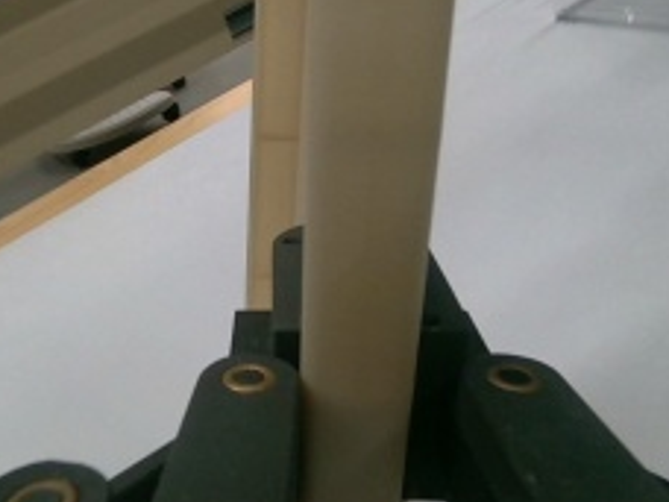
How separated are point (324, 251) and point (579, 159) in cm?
24.7

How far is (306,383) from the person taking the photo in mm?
73

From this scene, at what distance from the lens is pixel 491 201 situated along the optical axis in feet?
0.92

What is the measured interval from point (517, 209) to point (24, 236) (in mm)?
291

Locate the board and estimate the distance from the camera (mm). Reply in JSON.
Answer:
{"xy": [377, 183], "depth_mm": 64}

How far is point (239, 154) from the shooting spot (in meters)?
0.39

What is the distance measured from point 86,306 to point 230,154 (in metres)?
0.14

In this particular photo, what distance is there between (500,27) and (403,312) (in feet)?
1.31

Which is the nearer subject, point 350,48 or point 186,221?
point 350,48

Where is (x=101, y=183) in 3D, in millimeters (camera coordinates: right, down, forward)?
(-174, -50, 460)

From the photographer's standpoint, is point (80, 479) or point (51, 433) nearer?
point (80, 479)

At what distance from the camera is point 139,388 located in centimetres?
24.8

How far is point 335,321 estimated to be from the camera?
0.07 meters

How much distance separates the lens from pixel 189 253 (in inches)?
12.34

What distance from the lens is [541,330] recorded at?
21.7cm

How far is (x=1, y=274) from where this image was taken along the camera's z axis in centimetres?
35.2

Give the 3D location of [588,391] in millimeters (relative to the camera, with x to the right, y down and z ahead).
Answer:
(74, 41, 194)

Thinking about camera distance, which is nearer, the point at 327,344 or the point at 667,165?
the point at 327,344
